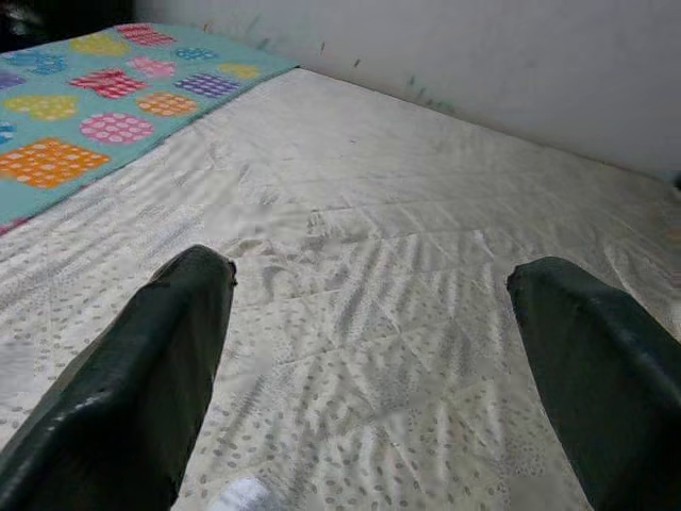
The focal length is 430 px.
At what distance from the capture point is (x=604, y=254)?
0.855 meters

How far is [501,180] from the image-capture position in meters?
1.028

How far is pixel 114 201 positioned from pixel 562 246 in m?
0.797

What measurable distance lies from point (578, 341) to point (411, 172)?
90.5cm

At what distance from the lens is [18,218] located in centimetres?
58.9

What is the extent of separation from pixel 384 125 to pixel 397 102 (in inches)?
8.47

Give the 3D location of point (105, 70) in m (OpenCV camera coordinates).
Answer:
(-0.549, -0.427, 1.015)

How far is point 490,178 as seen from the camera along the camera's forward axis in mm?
1018

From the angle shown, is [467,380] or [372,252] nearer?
[467,380]

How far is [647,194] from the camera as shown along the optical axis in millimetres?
1154

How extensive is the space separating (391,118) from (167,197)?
704 mm

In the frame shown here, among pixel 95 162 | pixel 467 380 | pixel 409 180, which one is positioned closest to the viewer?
pixel 467 380

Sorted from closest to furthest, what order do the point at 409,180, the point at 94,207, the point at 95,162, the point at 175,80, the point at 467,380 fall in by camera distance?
the point at 467,380, the point at 94,207, the point at 95,162, the point at 409,180, the point at 175,80

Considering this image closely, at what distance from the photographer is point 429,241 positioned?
0.755 meters

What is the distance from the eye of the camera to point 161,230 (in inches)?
24.80

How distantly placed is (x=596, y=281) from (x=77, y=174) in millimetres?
784

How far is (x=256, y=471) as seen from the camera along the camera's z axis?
15.64 inches

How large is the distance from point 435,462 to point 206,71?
1086mm

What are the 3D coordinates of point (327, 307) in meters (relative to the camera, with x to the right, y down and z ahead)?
(-0.018, 0.071, 0.579)

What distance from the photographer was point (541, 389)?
0.093m

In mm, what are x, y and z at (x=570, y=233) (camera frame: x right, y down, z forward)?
(472, -41, 896)

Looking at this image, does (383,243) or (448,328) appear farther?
(383,243)

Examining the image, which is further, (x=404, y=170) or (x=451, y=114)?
(x=451, y=114)
